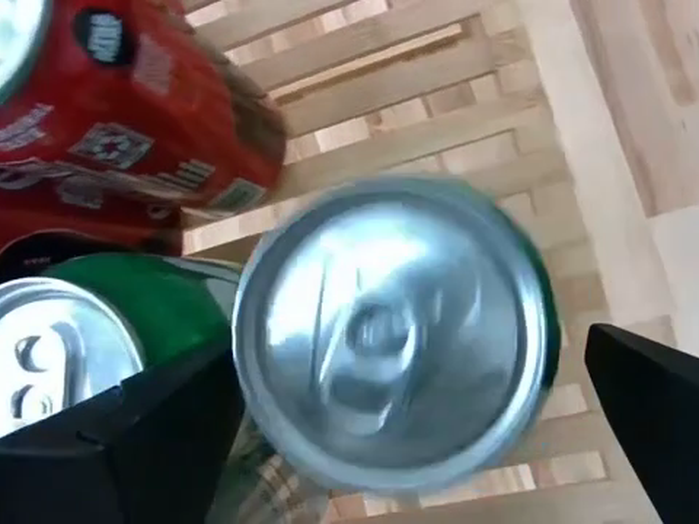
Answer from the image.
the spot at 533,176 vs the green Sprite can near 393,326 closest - The green Sprite can near 393,326
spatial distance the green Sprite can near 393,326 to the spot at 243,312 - 3cm
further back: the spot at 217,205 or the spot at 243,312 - The spot at 217,205
